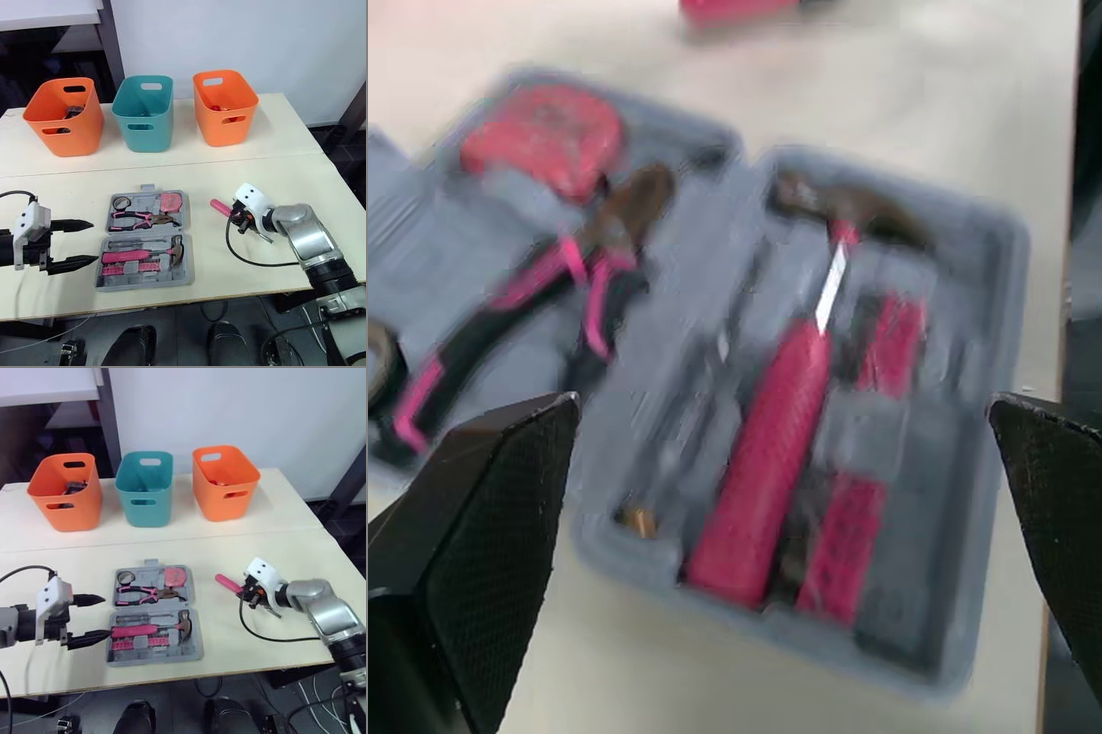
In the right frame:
Query: What depth would a depth sensor at the camera report for the hammer near <777, 428>?
Result: Roughly 19.8 centimeters from the viewpoint.
Query: Point <564, 298> — depth?
Result: About 22.8 centimeters from the camera.
Query: For this image, determine the depth of point <919, 427>.
Result: 21.2 centimeters.
